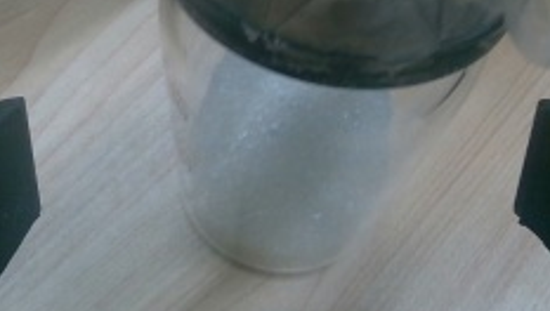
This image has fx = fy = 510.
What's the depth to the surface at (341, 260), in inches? about 6.4in
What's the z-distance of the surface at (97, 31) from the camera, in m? about 0.189m
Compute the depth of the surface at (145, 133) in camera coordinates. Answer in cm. about 17.2cm
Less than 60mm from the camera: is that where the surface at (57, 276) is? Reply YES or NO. NO
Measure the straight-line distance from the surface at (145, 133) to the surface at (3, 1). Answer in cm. about 8.6cm
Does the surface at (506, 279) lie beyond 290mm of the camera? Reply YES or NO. NO
